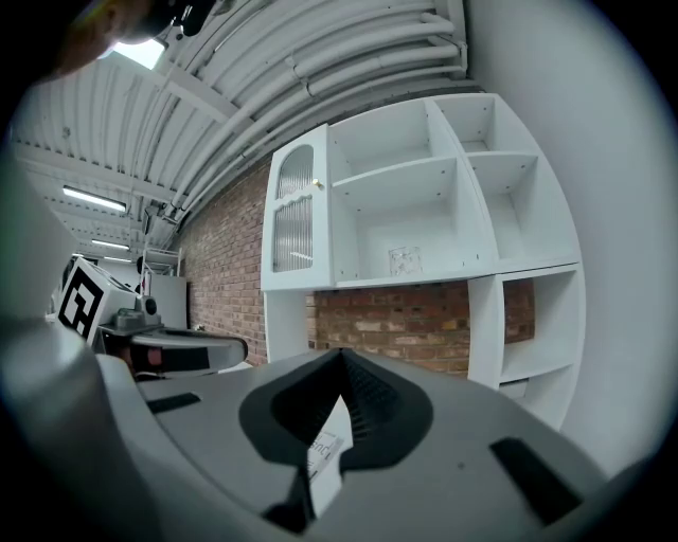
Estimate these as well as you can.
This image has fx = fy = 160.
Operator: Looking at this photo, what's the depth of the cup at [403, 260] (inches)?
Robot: Approximately 22.9 in
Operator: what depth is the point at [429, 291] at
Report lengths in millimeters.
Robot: Approximately 605 mm
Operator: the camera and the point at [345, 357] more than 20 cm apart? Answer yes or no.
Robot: No
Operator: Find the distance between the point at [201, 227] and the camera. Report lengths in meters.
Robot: Approximately 1.819 m
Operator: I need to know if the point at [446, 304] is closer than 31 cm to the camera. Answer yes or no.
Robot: No
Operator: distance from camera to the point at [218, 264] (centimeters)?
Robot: Approximately 140.6 cm
